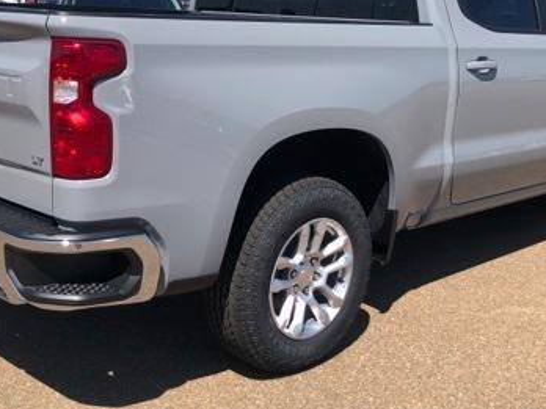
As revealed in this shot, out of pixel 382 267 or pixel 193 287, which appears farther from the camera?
pixel 382 267

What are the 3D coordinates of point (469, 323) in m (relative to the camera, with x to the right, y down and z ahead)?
(0.97, 0.59, 4.22)

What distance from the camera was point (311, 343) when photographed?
3634 mm

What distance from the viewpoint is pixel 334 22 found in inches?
142

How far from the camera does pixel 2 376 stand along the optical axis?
3.55 metres

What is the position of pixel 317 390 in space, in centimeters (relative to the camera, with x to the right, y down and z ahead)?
(18, 76, 353)

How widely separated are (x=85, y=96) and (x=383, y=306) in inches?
89.3

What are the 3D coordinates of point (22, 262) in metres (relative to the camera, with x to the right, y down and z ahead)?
(-0.84, 0.19, 2.84)

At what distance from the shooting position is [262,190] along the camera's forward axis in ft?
11.3

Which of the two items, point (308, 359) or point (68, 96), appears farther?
point (308, 359)

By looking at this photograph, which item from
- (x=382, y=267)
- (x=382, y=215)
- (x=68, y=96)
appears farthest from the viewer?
(x=382, y=267)

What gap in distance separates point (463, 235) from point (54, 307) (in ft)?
11.4

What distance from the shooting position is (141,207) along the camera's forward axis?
2.88 metres

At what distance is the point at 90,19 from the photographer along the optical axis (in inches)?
105

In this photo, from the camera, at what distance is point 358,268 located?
377 cm

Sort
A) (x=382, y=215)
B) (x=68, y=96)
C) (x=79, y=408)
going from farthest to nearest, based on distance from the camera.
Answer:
(x=382, y=215)
(x=79, y=408)
(x=68, y=96)

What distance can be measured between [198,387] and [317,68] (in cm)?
140

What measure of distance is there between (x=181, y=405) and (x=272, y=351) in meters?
0.42

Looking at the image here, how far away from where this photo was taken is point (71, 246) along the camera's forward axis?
273 centimetres

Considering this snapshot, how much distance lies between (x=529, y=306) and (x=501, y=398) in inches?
42.6

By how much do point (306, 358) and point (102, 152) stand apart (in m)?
1.38

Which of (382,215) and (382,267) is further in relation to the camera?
(382,267)

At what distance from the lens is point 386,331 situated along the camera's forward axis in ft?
13.5
